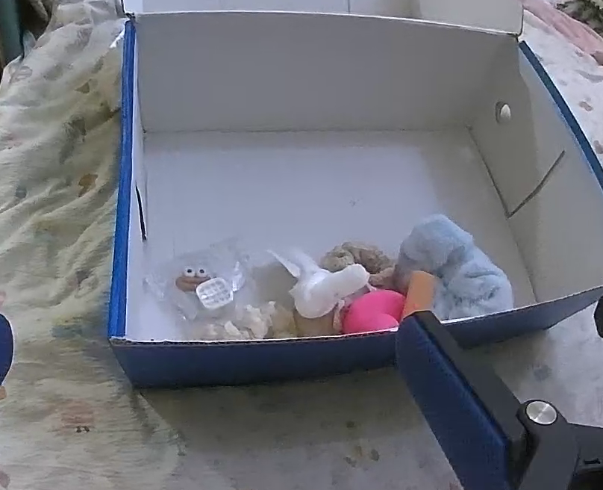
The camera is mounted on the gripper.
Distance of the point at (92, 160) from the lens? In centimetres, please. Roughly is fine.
38cm
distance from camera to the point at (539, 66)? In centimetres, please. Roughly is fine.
34cm
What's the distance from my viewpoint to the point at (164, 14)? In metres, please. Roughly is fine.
0.28m
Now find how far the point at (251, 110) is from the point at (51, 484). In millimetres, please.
320mm
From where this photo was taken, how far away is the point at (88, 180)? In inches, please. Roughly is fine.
14in
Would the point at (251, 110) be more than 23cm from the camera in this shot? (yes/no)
yes
